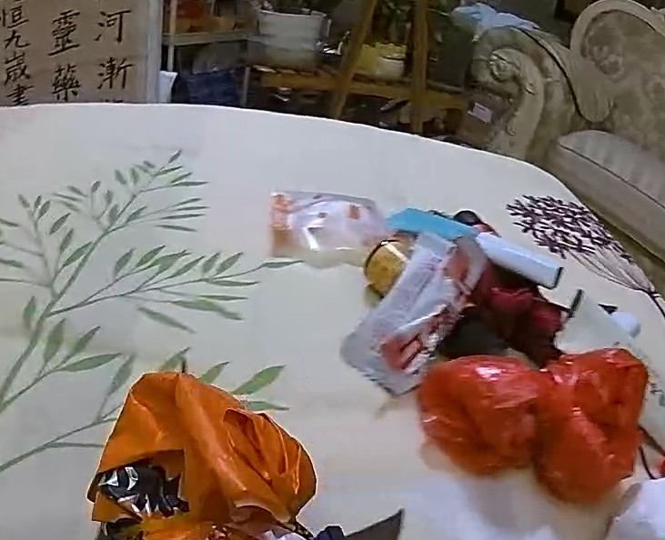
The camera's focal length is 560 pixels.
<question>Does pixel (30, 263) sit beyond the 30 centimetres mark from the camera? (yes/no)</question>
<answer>No</answer>
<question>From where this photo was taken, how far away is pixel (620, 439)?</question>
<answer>About 16.3 centimetres</answer>
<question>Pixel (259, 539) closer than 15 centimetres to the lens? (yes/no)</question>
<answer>Yes</answer>
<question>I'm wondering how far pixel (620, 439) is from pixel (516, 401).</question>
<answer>About 4.0 centimetres</answer>
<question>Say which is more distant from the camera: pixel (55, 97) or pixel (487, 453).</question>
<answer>Pixel (55, 97)</answer>
